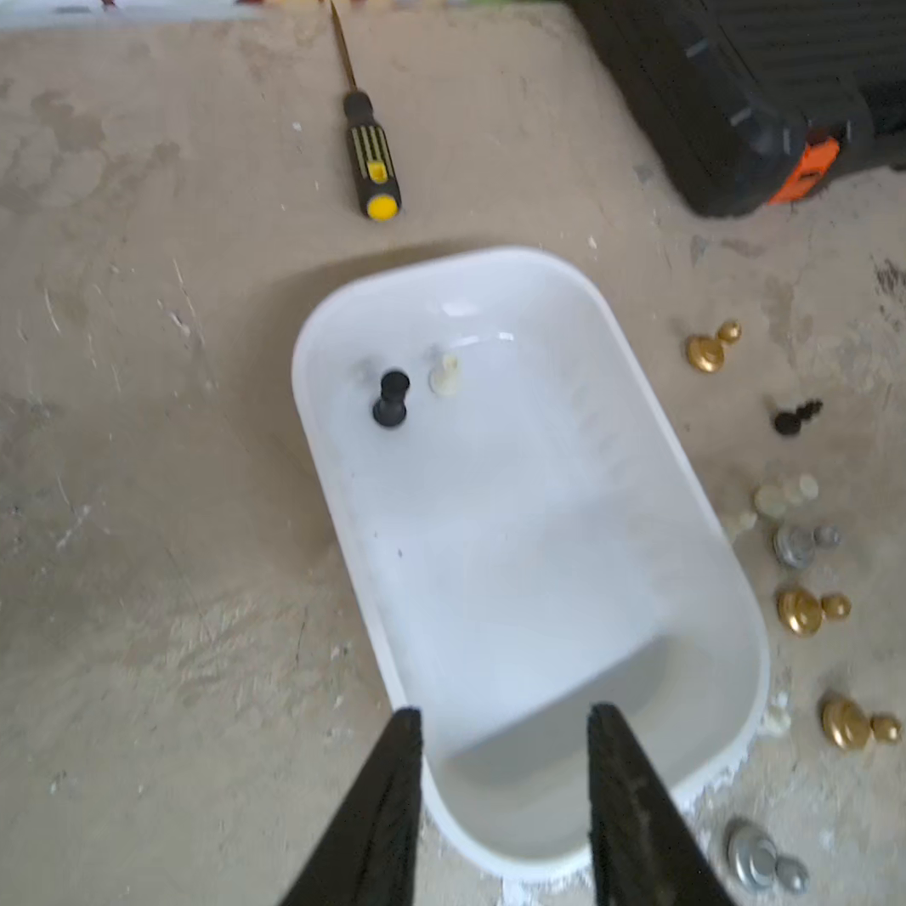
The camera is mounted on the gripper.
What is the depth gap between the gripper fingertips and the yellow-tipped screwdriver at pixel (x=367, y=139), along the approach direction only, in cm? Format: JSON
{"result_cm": 32.8}

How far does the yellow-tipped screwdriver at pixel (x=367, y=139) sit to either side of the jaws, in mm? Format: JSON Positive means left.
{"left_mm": 89}

